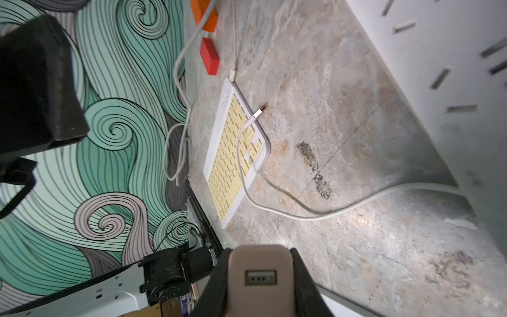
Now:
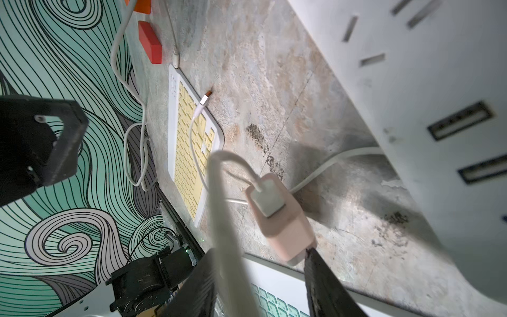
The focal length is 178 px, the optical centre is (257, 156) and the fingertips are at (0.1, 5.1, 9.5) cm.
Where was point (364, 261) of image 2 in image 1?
[414, 295]
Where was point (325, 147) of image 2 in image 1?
[384, 175]
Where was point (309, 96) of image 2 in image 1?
[372, 126]
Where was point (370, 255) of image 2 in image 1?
[422, 291]
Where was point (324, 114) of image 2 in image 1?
[387, 145]
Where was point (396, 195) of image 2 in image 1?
[461, 234]
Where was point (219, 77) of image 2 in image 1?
[276, 96]
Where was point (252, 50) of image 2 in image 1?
[315, 77]
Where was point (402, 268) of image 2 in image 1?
[459, 311]
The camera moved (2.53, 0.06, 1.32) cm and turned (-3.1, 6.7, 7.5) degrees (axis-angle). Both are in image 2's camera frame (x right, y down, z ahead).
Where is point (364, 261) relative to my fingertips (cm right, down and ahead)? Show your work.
Same point in image 1: (414, 295)
Lens distortion: small
Corrected for the turn = (414, 295) rotated by (3.1, -6.7, -7.5) degrees = (389, 251)
Shift in x = 389 − 364 = 25 px
Pixels from centre = 389 − 257 = 132 px
Depth = (focal length × move right − pixels from centre × move ahead) ÷ shift = (178 × 2.53 − 132 × 1.32) ÷ 25 = (450.34 − 174.24) ÷ 25 = 276.1 ÷ 25 = 11.0 cm
Right of the camera ≈ 6.6 cm
Down from the camera ≈ 6.1 cm
From the fingertips = (right, down, depth) − fingertips = (6.6, 6.1, 11.0) − (0.1, 5.1, 9.5) = (6.5, 1.0, 1.5) cm
Is that point where the fingertips would close? no
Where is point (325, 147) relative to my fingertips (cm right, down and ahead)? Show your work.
Same point in image 1: (384, 175)
Lens distortion: small
Corrected for the turn = (384, 175) rotated by (3.1, -6.7, -7.5) degrees = (355, 150)
Shift in x = 355 − 325 = 30 px
Pixels from centre = 355 − 257 = 98 px
Depth = (focal length × move right − pixels from centre × move ahead) ÷ shift = (178 × 2.53 − 98 × 1.32) ÷ 30 = (450.34 − 129.36) ÷ 30 = 320.98 ÷ 30 = 10.7 cm
Right of the camera = (x − centre x) × depth ÷ focal length = (325 − 257) × 10.7 ÷ 178 = 4.1 cm
Down from the camera = (y − centre y) × depth ÷ focal length = (147 − 156) × 10.7 ÷ 178 = -0.5 cm
From the fingertips = (right, down, depth) − fingertips = (4.1, -0.5, 10.7) − (0.1, 5.1, 9.5) = (4.0, -5.6, 1.2) cm
Is that point where the fingertips would close? no
